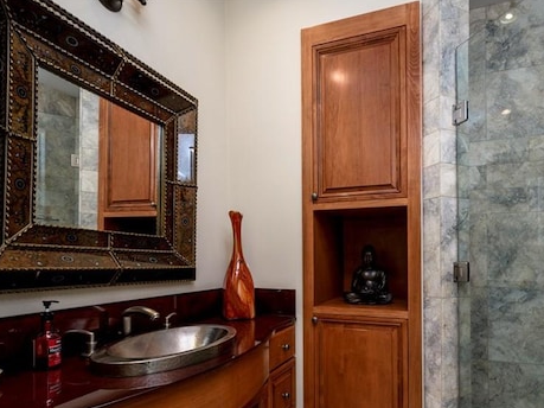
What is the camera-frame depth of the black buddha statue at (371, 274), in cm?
171.4
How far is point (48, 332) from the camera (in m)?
0.909
